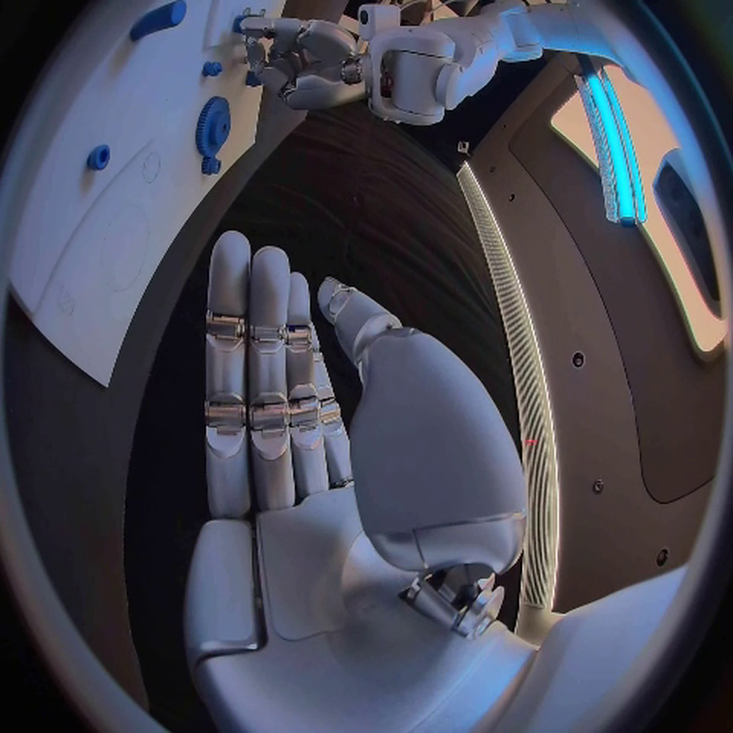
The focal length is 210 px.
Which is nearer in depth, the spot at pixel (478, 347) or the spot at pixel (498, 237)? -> I'd say the spot at pixel (478, 347).
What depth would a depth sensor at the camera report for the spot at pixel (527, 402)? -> 1.148m.
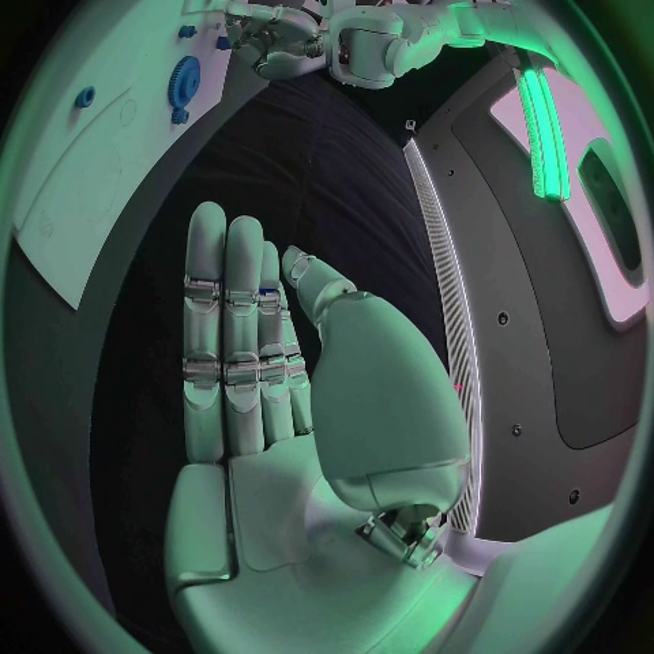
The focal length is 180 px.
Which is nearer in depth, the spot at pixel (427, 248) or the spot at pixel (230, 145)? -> I'd say the spot at pixel (230, 145).
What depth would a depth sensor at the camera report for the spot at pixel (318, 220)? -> 0.924m.
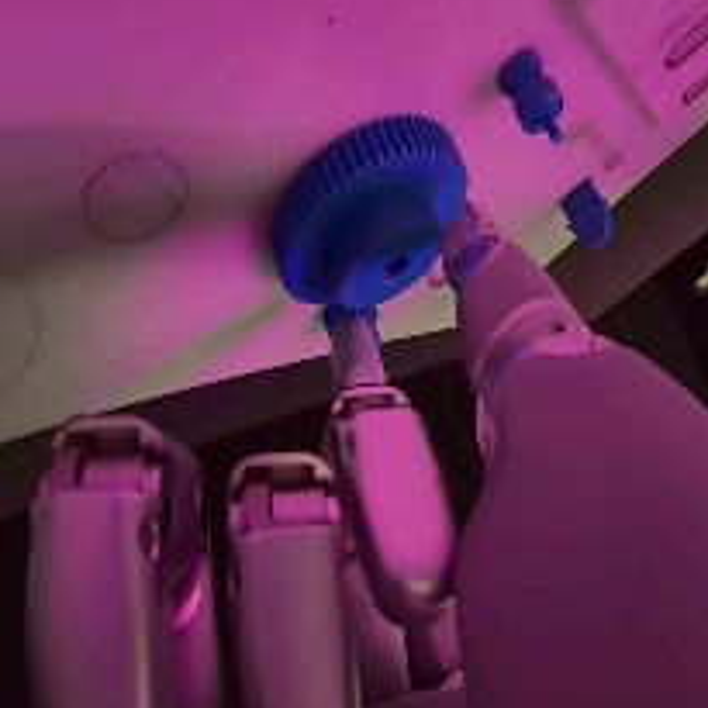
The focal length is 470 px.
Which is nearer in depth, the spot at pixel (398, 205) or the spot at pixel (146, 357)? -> I'd say the spot at pixel (398, 205).
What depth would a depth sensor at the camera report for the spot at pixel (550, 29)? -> 0.111m.
